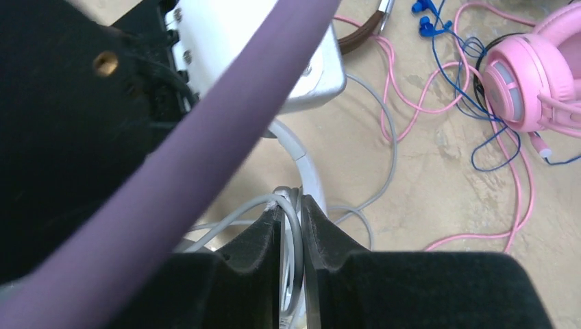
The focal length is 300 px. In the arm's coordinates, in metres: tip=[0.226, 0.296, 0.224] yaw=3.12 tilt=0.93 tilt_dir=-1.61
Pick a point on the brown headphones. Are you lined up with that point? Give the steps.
Brown headphones: pixel (349, 42)
Spot straight below the gripper: (291, 188)
Gap right in the picture: about 0.065 m
Gap up in the picture: about 0.163 m
Picture right, in the arm's axes = (cos(yaw), sin(yaw)) = (cos(3.12), sin(3.12)) = (-1.000, 0.022)
Picture up, in the arm's axes = (-sin(yaw), cos(yaw)) = (-0.022, -1.000)
Move = gap right * picture right + gap up * picture up = 0.065 * (-1.000, 0.022) + 0.163 * (-0.022, -1.000) = (-0.069, -0.162) m
New position = tip + move = (0.226, 0.296) + (-0.069, -0.162) = (0.157, 0.134) m
Length of the move = sqrt((-0.069)^2 + (-0.162)^2) = 0.176 m
Lined up (within 0.02 m)? 0.176 >= 0.02, so no
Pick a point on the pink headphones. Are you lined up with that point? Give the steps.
Pink headphones: pixel (531, 77)
Spot straight below the gripper: (291, 188)
Gap right in the picture: about 0.223 m
Gap up in the picture: about 0.105 m
Picture right, in the arm's axes = (cos(yaw), sin(yaw)) = (cos(3.12), sin(3.12)) = (-1.000, 0.022)
Picture up, in the arm's axes = (-sin(yaw), cos(yaw)) = (-0.022, -1.000)
Move = gap right * picture right + gap up * picture up = 0.223 * (-1.000, 0.022) + 0.105 * (-0.022, -1.000) = (-0.225, -0.100) m
New position = tip + move = (0.226, 0.296) + (-0.225, -0.100) = (0.001, 0.196) m
Length of the move = sqrt((-0.225)^2 + (-0.100)^2) = 0.246 m
Lined up (within 0.02 m)? 0.246 >= 0.02, so no
